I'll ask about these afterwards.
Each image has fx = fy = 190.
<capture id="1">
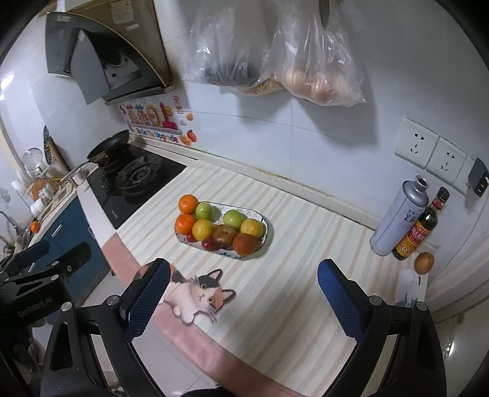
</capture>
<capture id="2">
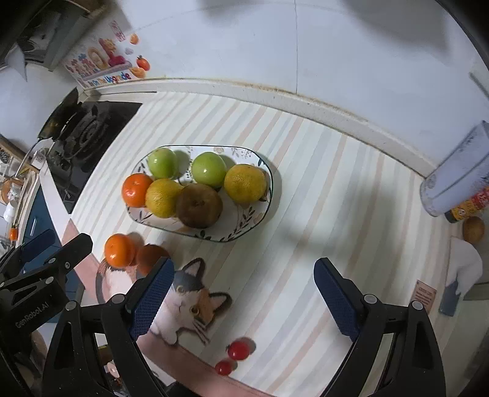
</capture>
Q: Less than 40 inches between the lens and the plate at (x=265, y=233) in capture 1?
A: Yep
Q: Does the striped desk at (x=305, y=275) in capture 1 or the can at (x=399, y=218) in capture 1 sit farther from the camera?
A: striped desk
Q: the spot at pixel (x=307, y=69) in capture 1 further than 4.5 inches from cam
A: Yep
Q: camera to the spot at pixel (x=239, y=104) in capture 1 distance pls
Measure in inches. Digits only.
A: 19.3
